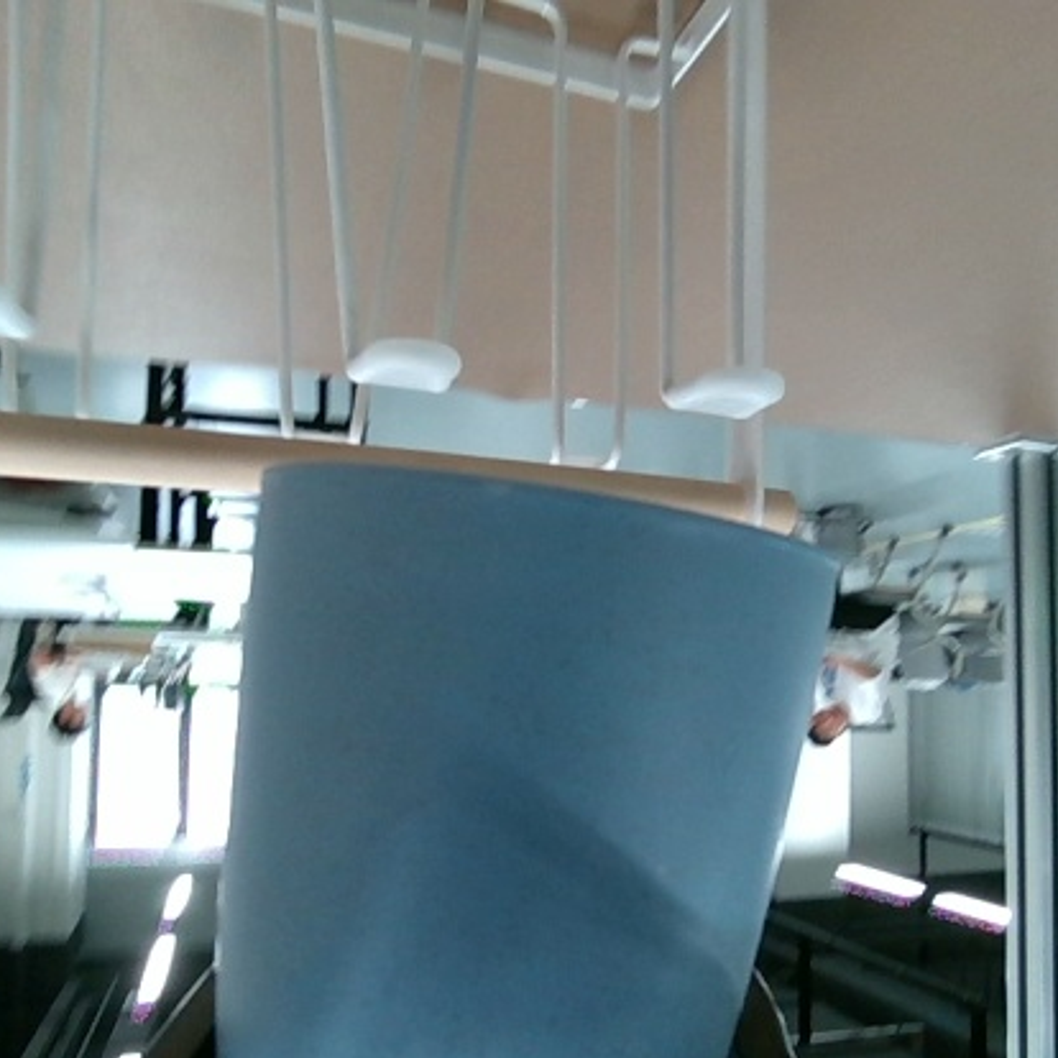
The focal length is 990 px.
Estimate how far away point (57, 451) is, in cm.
20.9
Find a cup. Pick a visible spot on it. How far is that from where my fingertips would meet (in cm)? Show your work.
Where the fingertips would meet: pixel (485, 998), depth ≈ 16.4 cm
Cup: pixel (489, 870), depth ≈ 10.1 cm
Ahead = object depth - fingertip depth = 10.1 - 16.4 = -6.3 cm
Right of the fingertips ≈ 0.4 cm
Down from the fingertips ≈ -3.7 cm
Distance = √(ahead² + right² + down²) = √((-6.3)² + 0.4² + (-3.7)²) = 7.3 cm
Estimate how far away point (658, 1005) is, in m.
0.109
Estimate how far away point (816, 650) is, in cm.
11.7
